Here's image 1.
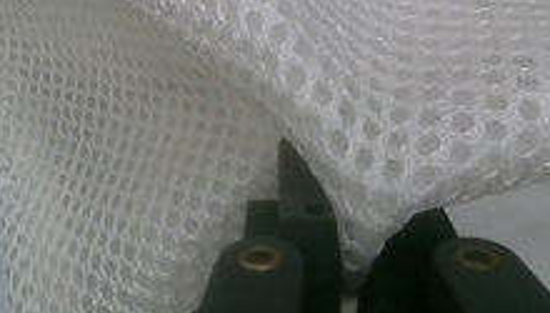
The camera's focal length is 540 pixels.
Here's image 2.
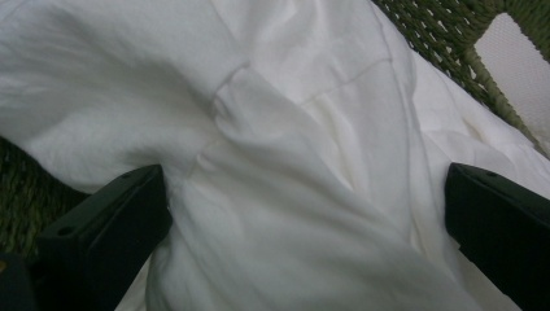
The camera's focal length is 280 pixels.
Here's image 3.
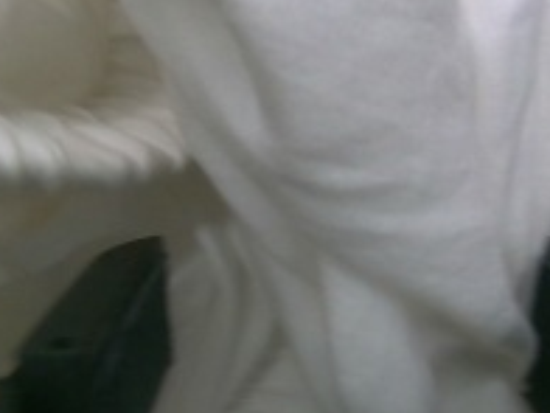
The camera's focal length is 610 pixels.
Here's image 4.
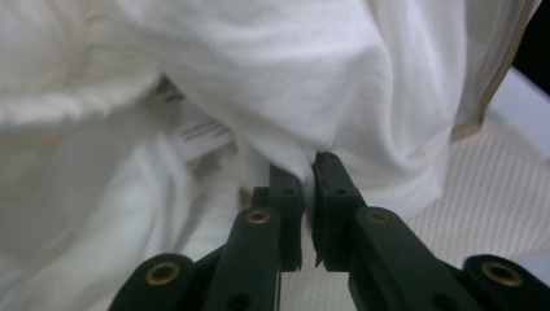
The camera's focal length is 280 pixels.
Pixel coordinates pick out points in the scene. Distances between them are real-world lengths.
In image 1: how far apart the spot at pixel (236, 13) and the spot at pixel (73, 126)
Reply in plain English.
It comes to 7.9cm.
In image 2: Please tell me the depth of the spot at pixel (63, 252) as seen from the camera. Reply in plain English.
Close to 5.6cm.
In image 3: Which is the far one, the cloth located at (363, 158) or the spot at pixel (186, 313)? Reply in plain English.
That would be the spot at pixel (186, 313).
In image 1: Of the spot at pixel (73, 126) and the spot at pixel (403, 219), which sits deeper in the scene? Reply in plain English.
The spot at pixel (73, 126) is the more distant one.
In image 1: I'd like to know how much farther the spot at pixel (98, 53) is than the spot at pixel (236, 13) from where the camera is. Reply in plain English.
4.9cm farther.
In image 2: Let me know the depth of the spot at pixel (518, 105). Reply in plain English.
I'd say 23.0cm.
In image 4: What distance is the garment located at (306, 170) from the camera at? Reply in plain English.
Somewhere near 9.0cm.
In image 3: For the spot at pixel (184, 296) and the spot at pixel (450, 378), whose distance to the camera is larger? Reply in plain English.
The spot at pixel (184, 296) sits farther back.
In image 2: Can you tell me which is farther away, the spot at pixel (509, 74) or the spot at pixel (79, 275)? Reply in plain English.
The spot at pixel (509, 74) is further away.
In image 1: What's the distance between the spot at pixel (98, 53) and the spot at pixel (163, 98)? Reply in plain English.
About 2.5cm apart.
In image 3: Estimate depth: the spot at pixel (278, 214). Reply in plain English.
It's 8.2cm away.
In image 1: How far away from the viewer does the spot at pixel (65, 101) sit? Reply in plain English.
About 15.4cm from the camera.
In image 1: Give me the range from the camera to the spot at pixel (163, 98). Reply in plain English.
Around 13.1cm.
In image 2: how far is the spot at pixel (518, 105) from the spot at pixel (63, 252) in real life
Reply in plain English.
~30.5cm
